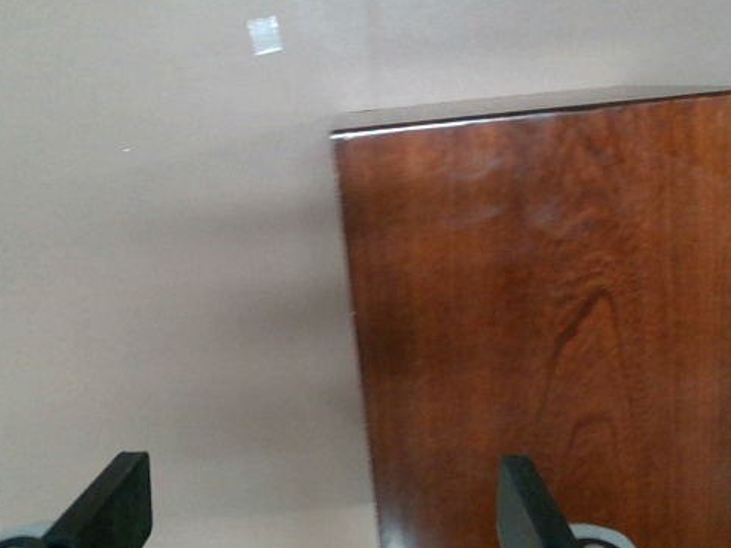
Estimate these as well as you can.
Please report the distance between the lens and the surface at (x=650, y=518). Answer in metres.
0.426

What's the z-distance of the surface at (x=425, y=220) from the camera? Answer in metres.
0.356

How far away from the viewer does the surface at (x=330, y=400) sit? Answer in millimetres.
629

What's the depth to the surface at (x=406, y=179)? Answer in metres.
0.348

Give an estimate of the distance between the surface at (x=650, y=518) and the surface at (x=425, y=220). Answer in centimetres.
27.4

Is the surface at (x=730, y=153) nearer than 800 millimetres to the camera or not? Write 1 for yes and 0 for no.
1

